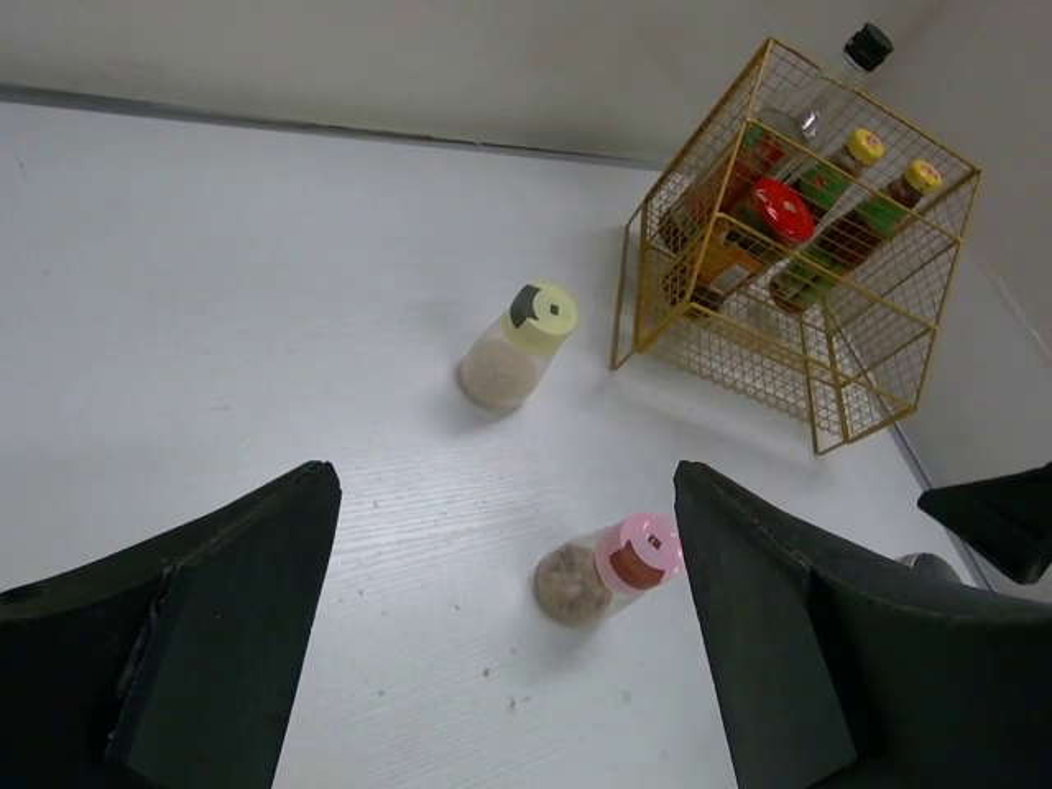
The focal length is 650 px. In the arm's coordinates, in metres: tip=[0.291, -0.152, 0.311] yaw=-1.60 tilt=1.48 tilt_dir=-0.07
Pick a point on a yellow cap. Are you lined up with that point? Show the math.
Yellow cap: at (538, 321)
Going straight down, the gripper lands at: (315, 684)
Gap right in the picture ≈ 0.095 m
Gap up in the picture ≈ 0.225 m
Picture right, in the arm's axes = (cos(yaw), sin(yaw)) = (cos(-1.60), sin(-1.60)) = (-0.029, -1.000)
Picture up, in the arm's axes = (-sin(yaw), cos(yaw)) = (1.000, -0.029)
Move = gap right × picture right + gap up × picture up = 0.095 × (-0.029, -1.000) + 0.225 × (1.000, -0.029) = (0.222, -0.102) m
Target = tip + move = (0.291, -0.152) + (0.222, -0.102) = (0.513, -0.254) m
Length of the move = √(0.222² + (-0.102)²) = 0.244 m
Lined up (within 0.02 m)? 0.244 ≥ 0.02, so no
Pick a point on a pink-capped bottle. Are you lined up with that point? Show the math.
Pink-capped bottle: at (597, 559)
Going straight down, the gripper lands at: (315, 684)
Gap right in the picture ≈ 0.152 m
Gap up in the picture ≈ 0.073 m
Picture right, in the arm's axes = (cos(yaw), sin(yaw)) = (cos(-1.60), sin(-1.60)) = (-0.029, -1.000)
Picture up, in the arm's axes = (-sin(yaw), cos(yaw)) = (1.000, -0.029)
Move = gap right × picture right + gap up × picture up = 0.152 × (-0.029, -1.000) + 0.073 × (1.000, -0.029) = (0.069, -0.154) m
Target = tip + move = (0.291, -0.152) + (0.069, -0.154) = (0.360, -0.306) m
Length of the move = √(0.069² + (-0.154)²) = 0.169 m
Lined up (within 0.02 m)? 0.169 ≥ 0.02, so no
